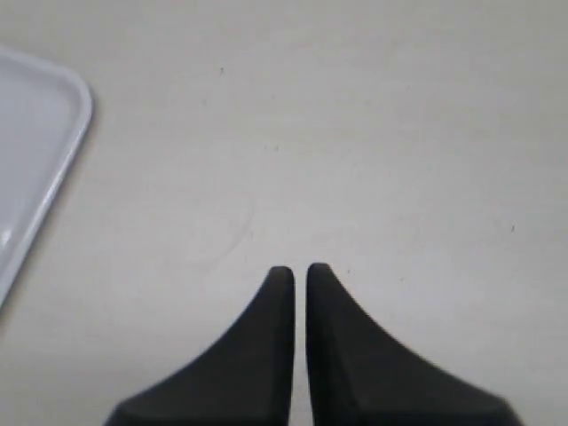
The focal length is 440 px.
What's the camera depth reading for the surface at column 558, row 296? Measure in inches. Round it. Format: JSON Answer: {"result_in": 11}
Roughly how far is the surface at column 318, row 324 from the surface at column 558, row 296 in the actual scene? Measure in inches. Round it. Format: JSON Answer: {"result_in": 10}
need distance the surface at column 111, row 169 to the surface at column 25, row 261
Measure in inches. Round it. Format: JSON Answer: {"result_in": 3}
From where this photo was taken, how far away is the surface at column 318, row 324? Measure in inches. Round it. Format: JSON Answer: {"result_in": 4}
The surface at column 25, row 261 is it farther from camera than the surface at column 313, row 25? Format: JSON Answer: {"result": false}
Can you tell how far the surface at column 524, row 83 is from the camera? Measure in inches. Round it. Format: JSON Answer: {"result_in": 13}
